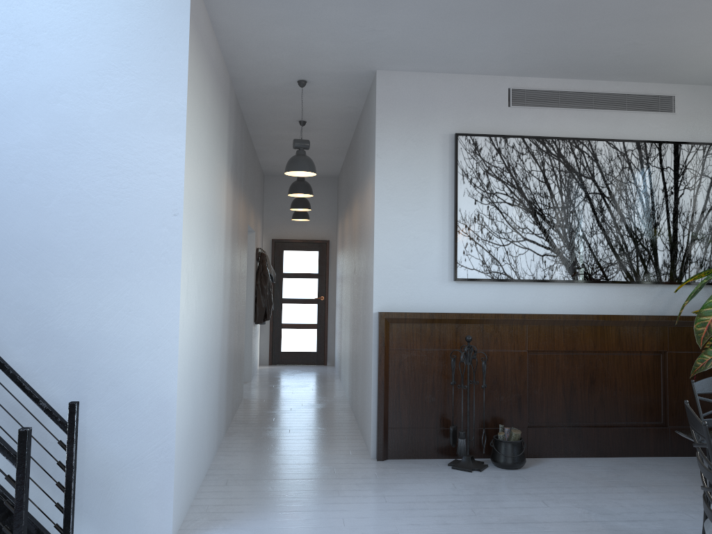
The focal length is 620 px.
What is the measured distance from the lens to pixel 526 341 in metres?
5.28

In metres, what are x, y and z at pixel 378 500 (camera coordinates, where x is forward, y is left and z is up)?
(4.16, -0.15, -1.74)

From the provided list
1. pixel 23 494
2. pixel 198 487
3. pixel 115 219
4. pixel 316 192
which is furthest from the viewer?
pixel 316 192

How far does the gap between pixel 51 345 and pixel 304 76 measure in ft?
10.5

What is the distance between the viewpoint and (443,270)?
5294 mm

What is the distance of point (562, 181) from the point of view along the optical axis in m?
5.40

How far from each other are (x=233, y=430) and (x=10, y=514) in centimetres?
300

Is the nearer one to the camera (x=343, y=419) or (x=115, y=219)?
(x=115, y=219)

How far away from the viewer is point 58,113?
11.5 feet

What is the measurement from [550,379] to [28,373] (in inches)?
158

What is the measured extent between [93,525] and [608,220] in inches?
179

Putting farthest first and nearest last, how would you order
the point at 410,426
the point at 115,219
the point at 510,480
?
1. the point at 410,426
2. the point at 510,480
3. the point at 115,219

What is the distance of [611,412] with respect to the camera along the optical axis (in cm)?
536

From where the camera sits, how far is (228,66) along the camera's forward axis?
5.32 metres

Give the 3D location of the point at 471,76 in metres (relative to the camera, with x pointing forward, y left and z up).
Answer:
(5.42, -1.01, 1.46)

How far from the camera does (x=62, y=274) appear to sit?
3464 mm

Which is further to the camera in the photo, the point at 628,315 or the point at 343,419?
the point at 343,419

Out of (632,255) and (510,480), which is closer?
(510,480)

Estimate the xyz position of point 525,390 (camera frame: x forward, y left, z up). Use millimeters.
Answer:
(5258, -1445, -1264)

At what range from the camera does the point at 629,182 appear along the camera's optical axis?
17.9 feet

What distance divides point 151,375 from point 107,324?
38 cm

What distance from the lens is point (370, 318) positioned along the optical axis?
5359 millimetres

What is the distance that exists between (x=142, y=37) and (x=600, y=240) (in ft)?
13.2
